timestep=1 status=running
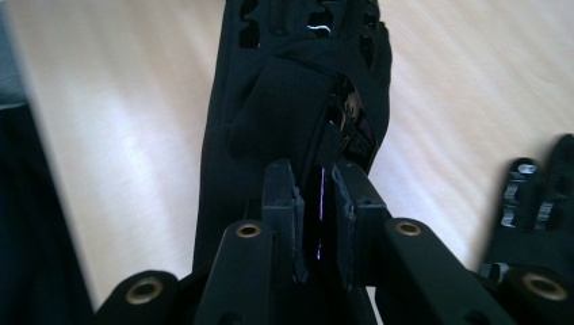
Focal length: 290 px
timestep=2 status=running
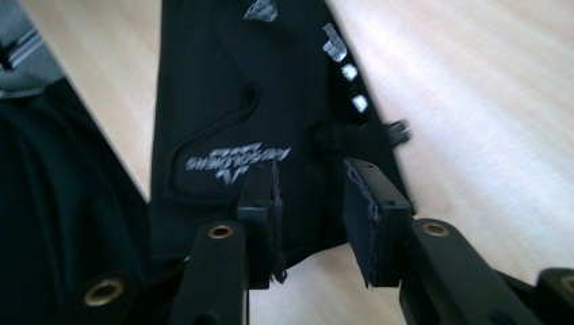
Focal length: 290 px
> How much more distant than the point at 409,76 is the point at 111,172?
~5.8 cm.
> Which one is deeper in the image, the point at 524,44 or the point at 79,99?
The point at 79,99.
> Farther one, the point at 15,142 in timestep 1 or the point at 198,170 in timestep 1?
The point at 15,142 in timestep 1.
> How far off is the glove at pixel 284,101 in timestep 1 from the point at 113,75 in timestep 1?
~17.2 cm.
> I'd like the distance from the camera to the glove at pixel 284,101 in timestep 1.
~10.3 cm.
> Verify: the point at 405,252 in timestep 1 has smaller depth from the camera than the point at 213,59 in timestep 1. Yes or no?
Yes.
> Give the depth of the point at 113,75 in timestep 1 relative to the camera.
~21.3 cm.
